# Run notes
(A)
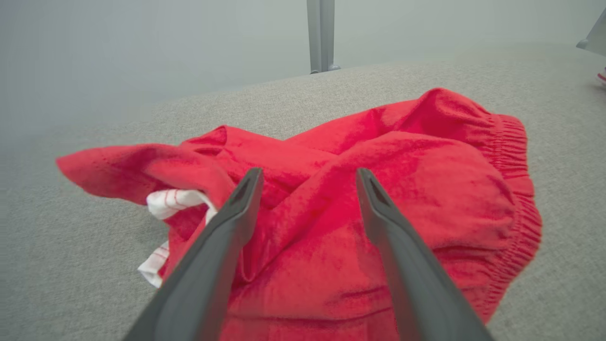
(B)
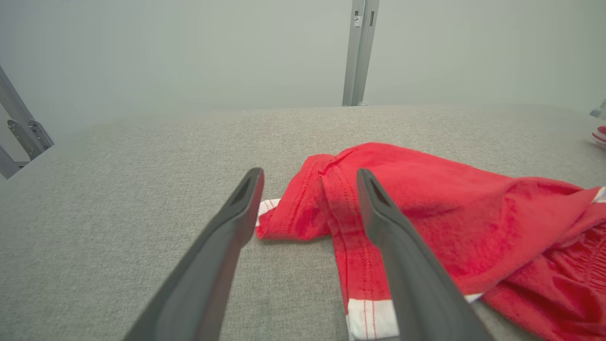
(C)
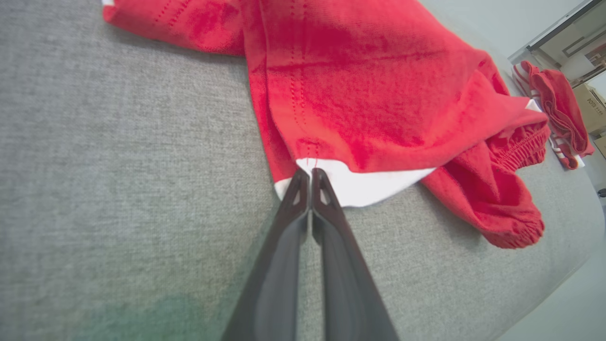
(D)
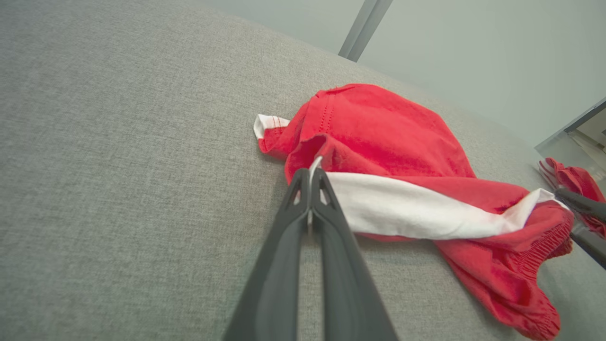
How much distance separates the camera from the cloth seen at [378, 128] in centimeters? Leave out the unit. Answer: 16.7
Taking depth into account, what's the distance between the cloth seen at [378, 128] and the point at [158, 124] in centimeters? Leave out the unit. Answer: 15.0
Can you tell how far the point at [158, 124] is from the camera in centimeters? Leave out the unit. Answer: 14.9
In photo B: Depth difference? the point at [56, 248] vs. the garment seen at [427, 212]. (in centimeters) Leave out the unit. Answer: 2.5
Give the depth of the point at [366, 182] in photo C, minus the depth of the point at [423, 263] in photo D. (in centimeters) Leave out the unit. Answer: -4.7
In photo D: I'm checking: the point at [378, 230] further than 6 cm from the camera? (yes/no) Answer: yes
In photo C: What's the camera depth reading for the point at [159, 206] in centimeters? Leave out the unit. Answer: 7.9
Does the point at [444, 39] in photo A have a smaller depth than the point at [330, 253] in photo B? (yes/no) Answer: no
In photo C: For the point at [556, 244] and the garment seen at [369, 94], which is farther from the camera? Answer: point at [556, 244]
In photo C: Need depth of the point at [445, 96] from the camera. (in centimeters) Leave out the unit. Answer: 12.5
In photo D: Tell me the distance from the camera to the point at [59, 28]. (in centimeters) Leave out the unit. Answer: 16.8
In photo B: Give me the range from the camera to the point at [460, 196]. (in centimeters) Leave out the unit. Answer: 14.9
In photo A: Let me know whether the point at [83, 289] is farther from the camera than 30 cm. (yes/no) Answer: no
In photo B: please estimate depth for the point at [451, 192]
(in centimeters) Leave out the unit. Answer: 15.0
